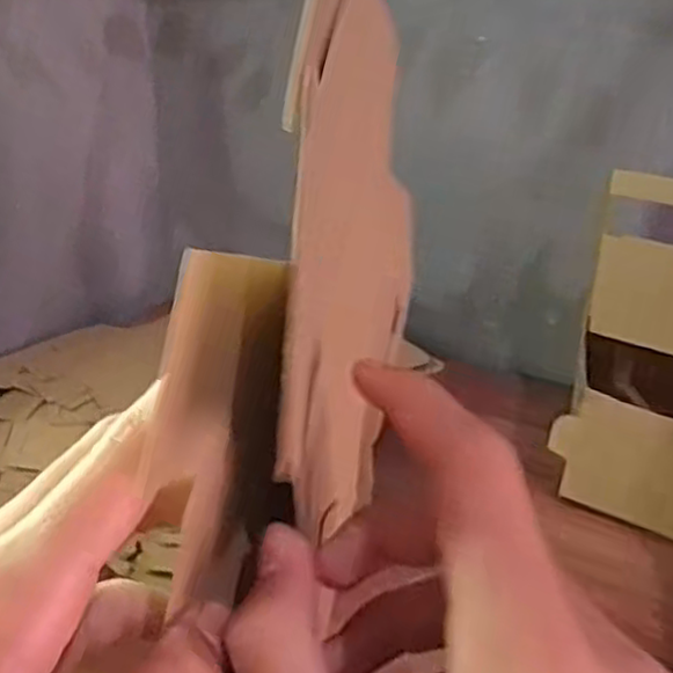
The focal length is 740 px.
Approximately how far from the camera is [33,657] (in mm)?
150

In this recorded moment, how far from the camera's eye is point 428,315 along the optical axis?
0.830 meters

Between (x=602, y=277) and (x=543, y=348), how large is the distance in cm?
16.1

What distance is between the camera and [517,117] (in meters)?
0.713

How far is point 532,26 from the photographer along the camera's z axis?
67.3 cm

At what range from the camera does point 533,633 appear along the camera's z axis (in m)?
0.156

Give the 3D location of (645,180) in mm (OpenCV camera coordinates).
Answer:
(220, -125, 603)

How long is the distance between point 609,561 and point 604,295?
192 mm

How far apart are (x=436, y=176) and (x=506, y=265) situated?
0.107 metres

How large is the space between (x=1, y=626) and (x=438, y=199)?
0.669m

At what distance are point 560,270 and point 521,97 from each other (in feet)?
0.545

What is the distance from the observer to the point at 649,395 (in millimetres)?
776

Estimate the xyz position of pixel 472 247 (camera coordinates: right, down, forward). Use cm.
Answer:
(12.5, -9.7, 77.4)

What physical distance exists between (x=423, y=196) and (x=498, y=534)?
633mm

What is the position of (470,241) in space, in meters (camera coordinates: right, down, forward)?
(0.124, -0.102, 0.772)

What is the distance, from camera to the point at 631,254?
628 mm

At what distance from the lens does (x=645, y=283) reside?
0.632 m

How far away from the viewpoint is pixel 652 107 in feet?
2.211
